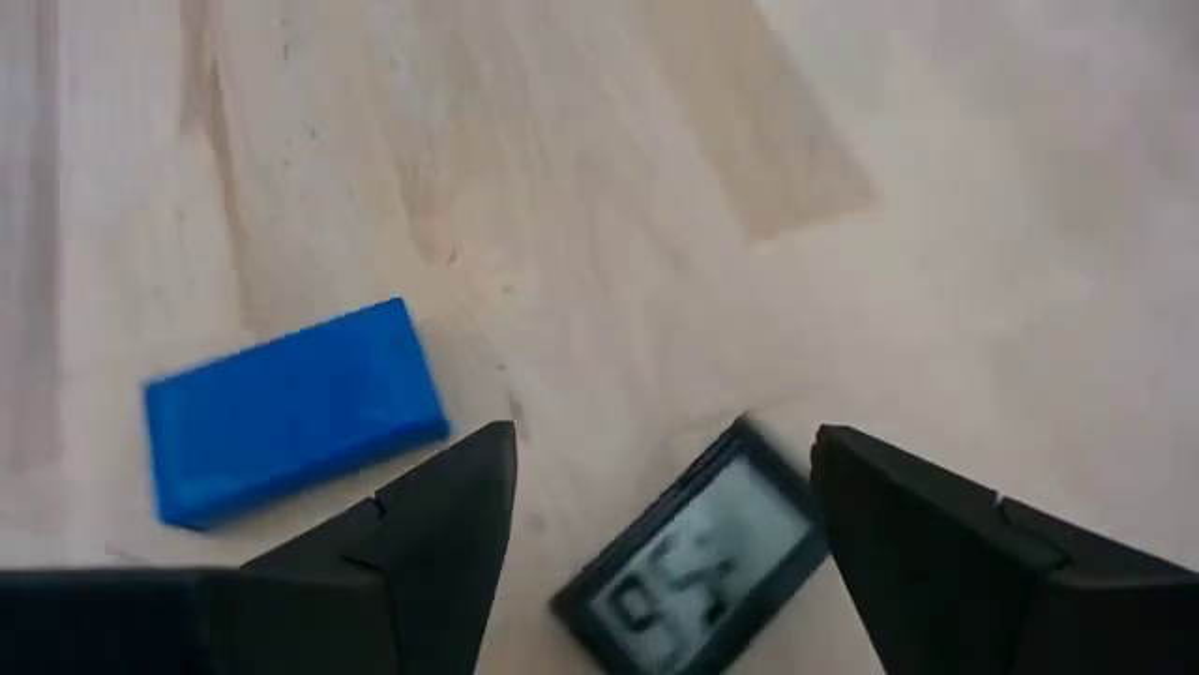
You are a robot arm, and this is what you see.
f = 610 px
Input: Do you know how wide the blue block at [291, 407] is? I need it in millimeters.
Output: 35 mm.
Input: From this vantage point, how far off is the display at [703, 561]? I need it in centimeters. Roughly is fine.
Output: 13 cm.
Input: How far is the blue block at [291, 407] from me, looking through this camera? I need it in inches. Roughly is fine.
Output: 5 in.
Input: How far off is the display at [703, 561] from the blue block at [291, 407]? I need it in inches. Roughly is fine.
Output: 4 in.
